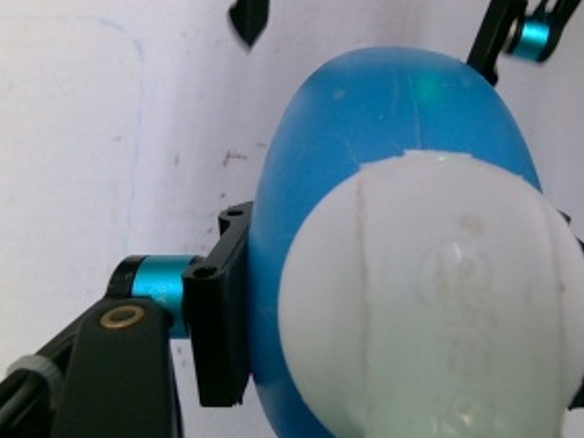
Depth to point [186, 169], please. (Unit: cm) Its depth is about 28.5 centimeters.
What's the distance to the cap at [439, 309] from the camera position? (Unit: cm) 5.0 centimeters, roughly.
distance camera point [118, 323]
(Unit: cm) Its depth is about 7.5 centimeters.
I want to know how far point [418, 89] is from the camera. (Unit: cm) About 8.2 centimeters from the camera.
